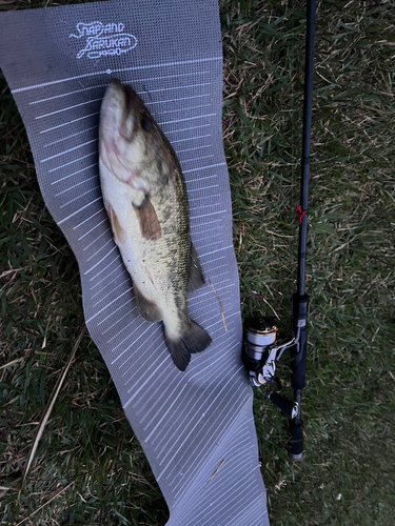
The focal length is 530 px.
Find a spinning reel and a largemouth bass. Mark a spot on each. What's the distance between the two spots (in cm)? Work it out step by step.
Spinning reel: pixel (265, 359), depth ~ 69.1 cm
Largemouth bass: pixel (150, 218), depth ~ 53.9 cm
Offset across the image ~ 22.0 cm
Depth offset = 69.1 - 53.9 = 15.2 cm
Straight-line distance = sqrt(offset across the image**2 + depth offset**2) = sqrt(22.0**2 + 15.2**2) = 26.7 cm
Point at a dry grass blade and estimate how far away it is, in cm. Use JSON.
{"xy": [52, 404], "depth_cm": 63.9}
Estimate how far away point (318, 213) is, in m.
0.755
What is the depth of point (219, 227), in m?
0.651
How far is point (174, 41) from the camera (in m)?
0.566
